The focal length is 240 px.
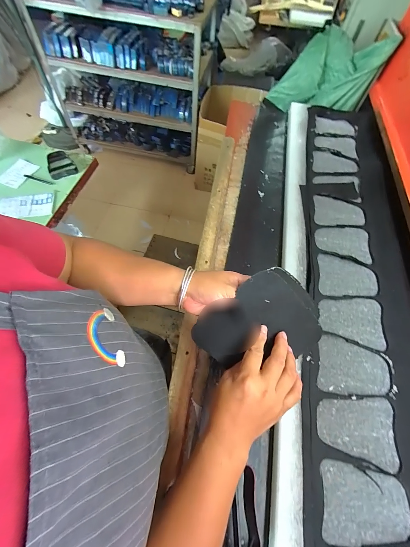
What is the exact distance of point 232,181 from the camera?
28.90 inches

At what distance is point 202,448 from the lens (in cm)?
28.8

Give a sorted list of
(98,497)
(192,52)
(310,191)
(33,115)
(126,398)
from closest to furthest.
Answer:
(98,497)
(126,398)
(310,191)
(192,52)
(33,115)

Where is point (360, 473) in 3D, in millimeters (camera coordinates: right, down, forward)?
(255, 326, 395)

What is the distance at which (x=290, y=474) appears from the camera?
38.9 centimetres

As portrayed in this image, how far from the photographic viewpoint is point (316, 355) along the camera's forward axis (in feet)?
1.55

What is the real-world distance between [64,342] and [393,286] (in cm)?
65.6

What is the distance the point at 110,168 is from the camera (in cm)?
213.0

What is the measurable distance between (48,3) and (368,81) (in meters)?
1.50

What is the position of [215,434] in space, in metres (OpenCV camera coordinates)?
(0.013, 0.191, 0.287)

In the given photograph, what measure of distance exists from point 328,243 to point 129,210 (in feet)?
5.32

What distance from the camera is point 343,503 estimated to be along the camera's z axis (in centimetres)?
37.6

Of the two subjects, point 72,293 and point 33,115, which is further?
point 33,115

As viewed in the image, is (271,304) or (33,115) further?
(33,115)

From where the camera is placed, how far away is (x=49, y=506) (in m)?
0.15

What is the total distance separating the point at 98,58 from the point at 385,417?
6.754 feet

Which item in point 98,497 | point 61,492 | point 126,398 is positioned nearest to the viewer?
point 61,492

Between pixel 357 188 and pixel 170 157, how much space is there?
1.70 meters

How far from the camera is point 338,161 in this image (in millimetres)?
772

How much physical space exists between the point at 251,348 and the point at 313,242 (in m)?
0.42

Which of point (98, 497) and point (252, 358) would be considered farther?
point (252, 358)

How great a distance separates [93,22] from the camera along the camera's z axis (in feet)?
4.41

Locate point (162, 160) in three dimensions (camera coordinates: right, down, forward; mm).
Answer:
(-369, -978, 2081)
